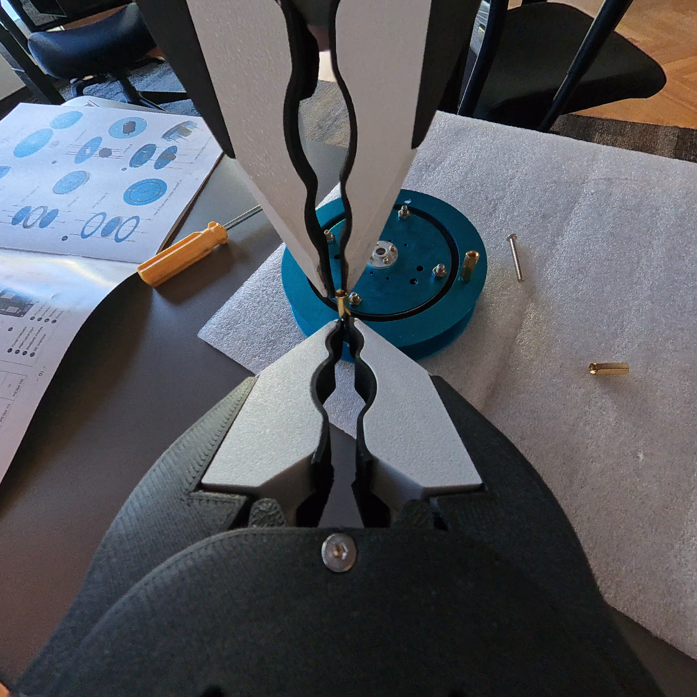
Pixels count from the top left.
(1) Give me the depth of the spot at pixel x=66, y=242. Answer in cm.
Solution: approximately 24.9 cm
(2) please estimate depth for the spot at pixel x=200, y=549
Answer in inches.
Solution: approximately 2.0 in
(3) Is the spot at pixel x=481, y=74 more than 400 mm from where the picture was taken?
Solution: yes
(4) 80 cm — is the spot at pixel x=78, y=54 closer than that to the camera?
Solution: no
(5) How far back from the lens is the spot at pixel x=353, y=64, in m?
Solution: approximately 0.082 m
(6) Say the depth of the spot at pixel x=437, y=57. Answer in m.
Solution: approximately 0.081 m
